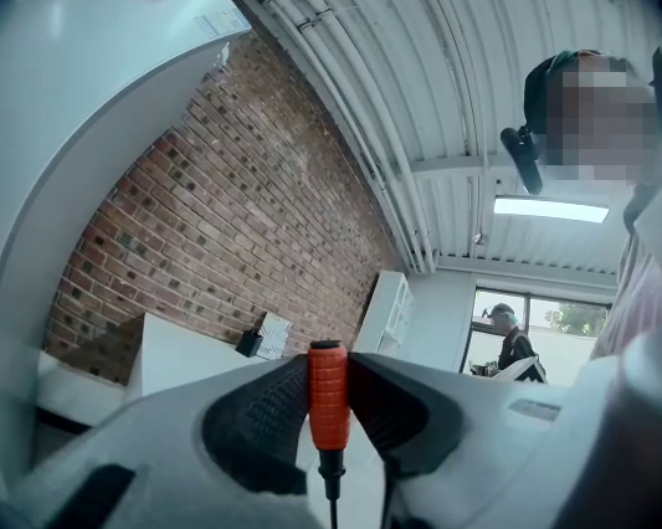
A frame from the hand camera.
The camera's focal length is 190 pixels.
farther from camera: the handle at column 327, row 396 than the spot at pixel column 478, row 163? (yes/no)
No

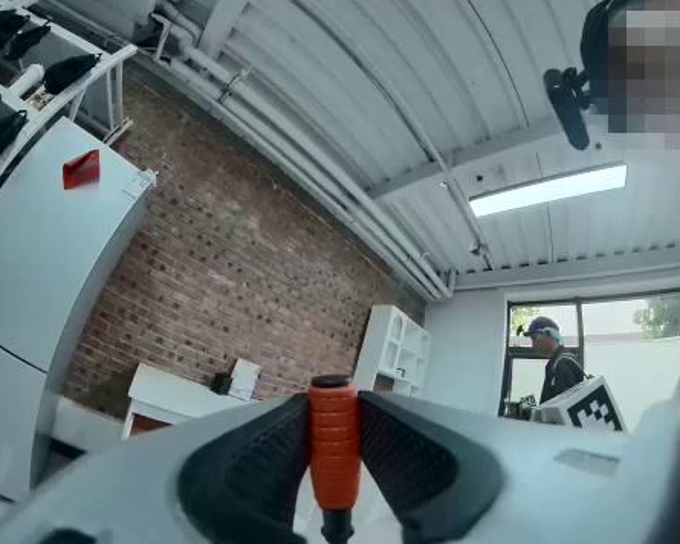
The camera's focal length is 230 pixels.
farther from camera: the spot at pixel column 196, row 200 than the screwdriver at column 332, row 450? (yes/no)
Yes

